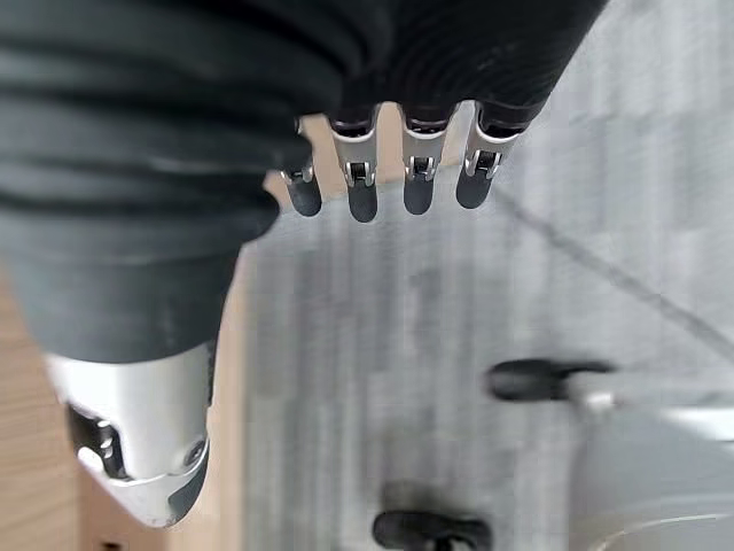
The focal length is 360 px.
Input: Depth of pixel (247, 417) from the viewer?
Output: around 68.5 cm
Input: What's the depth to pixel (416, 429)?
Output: around 60.2 cm
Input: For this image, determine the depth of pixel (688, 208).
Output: around 51.8 cm
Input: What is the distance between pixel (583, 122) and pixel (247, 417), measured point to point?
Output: around 74.6 cm
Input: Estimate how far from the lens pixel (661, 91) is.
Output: around 52.9 cm
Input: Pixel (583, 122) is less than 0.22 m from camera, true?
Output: no
